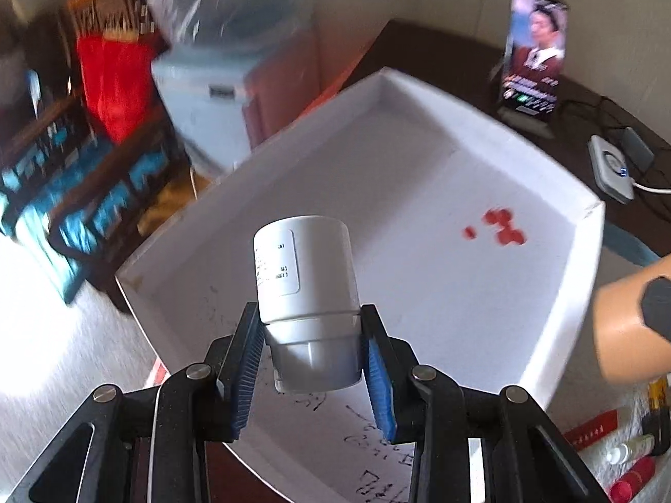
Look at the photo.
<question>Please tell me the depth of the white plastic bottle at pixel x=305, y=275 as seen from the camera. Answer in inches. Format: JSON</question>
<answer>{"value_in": 3.9}</answer>
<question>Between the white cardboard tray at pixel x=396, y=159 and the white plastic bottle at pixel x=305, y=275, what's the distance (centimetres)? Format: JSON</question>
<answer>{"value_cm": 20.3}</answer>
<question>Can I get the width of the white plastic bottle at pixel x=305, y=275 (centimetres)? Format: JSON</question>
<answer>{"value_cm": 3.3}</answer>
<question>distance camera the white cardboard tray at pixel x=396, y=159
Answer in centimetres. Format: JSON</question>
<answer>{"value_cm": 26.7}</answer>
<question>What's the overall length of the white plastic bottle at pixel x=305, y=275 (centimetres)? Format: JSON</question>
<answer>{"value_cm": 5.7}</answer>
